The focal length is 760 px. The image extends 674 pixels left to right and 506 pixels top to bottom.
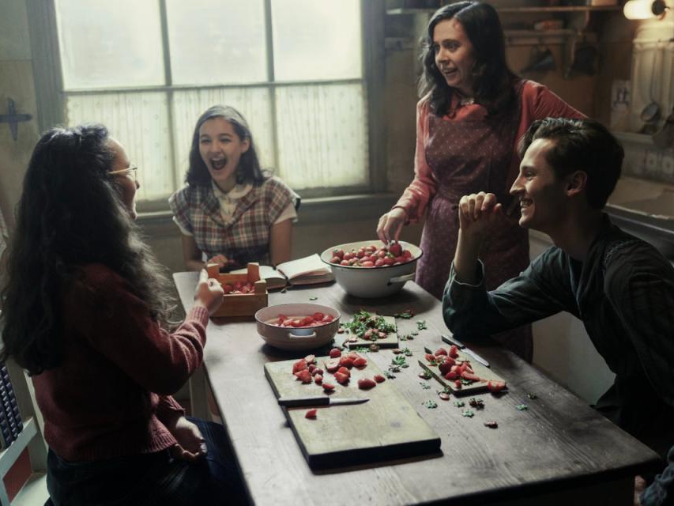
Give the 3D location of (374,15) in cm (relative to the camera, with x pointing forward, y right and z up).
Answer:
(352, 18, 110)

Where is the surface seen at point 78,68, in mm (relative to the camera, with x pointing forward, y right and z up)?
(3251, -1096, 782)

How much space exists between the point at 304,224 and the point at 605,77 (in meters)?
1.71

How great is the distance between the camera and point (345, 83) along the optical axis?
142 inches

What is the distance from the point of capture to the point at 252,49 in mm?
3449

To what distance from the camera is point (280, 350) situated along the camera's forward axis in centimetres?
188

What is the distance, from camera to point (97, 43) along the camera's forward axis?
10.7ft

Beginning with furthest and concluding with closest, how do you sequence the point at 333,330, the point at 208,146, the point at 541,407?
the point at 208,146, the point at 333,330, the point at 541,407

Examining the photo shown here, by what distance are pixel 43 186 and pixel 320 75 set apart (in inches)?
87.1

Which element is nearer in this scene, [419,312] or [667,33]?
[419,312]

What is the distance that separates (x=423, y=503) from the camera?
121 cm

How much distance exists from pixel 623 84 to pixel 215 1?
199 cm

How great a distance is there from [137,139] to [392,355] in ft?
6.54

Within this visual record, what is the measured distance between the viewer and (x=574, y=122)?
177 cm

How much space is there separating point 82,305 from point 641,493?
45.9 inches

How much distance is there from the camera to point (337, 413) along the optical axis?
1.48m

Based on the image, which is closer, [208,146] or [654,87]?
[208,146]

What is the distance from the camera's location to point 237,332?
203 centimetres

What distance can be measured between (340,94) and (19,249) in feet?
7.45

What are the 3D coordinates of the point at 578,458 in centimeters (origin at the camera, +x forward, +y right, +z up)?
(133, 42, -36)

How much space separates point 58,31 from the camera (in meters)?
3.16

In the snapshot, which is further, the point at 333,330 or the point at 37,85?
the point at 37,85

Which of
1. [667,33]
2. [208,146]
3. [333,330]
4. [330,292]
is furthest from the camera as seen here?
[667,33]
